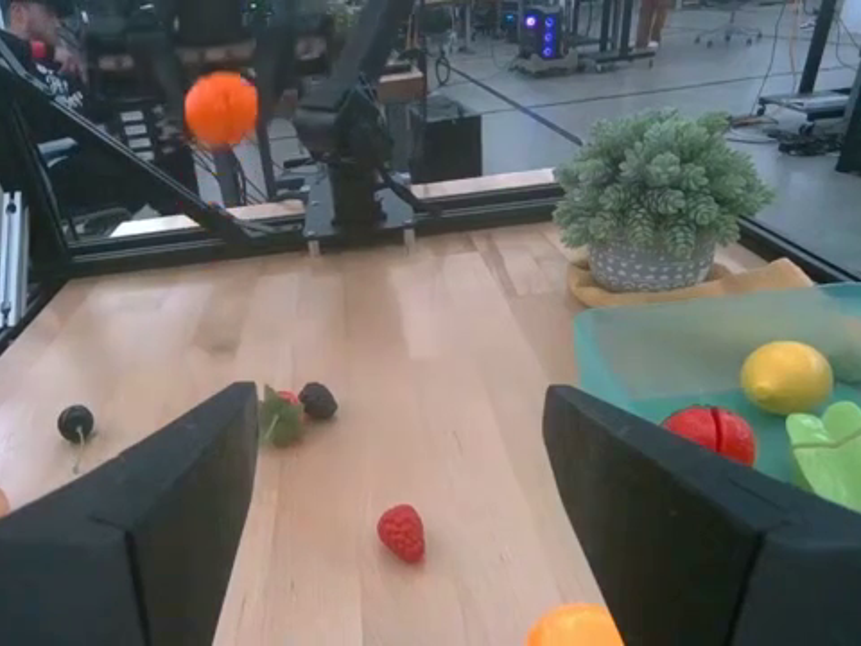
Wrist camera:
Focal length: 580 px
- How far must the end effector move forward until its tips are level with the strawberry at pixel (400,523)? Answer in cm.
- The approach depth from the fingertips to the strawberry at pixel (400,523) is about 14.6 cm.
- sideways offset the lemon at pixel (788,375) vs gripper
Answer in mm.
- The arm's lateral step to align the jaws with the lemon at pixel (788,375) is 241 mm right.
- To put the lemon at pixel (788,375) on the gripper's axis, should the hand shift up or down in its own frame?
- To aim directly at the lemon at pixel (788,375), the end effector must shift, in its own frame, down.
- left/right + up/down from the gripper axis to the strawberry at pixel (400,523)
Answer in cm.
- To line the gripper up with the strawberry at pixel (400,523) in its own frame, it should move 1.3 cm right and 14.8 cm down.
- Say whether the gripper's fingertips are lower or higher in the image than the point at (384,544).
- The gripper's fingertips are higher in the image.
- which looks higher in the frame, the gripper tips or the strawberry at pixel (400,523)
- The gripper tips are higher in the frame.
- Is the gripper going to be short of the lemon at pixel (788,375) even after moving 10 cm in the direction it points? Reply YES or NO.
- YES
